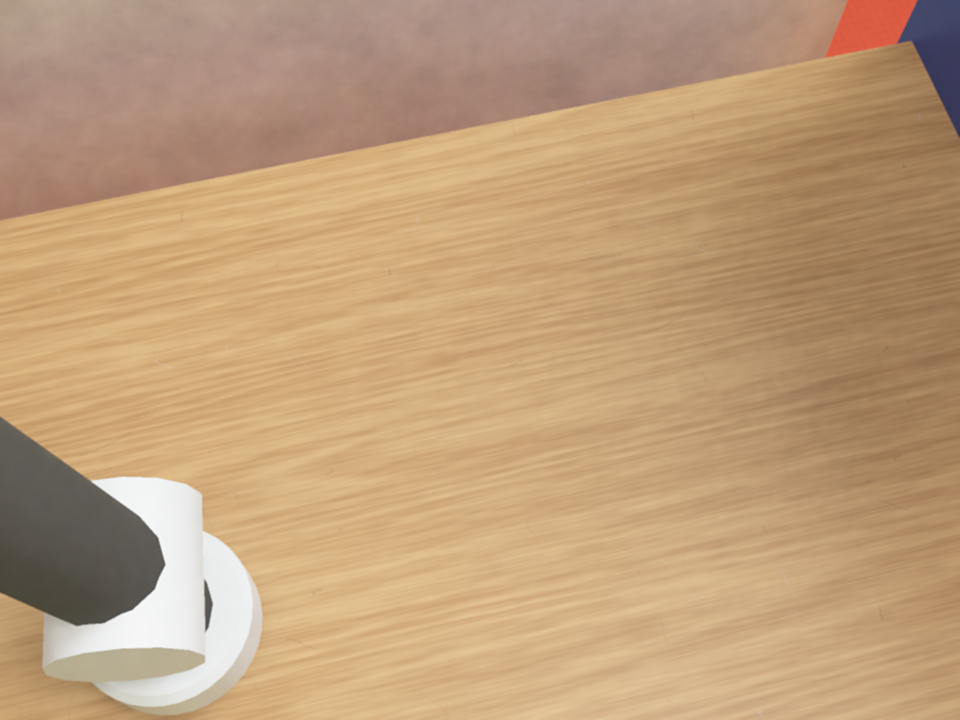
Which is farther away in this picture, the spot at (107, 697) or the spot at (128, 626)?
the spot at (107, 697)
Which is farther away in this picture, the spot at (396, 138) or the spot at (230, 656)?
the spot at (396, 138)
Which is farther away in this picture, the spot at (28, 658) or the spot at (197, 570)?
the spot at (28, 658)
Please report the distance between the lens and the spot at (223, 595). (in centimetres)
55.4 cm
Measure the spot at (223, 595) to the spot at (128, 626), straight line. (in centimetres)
9.4 cm
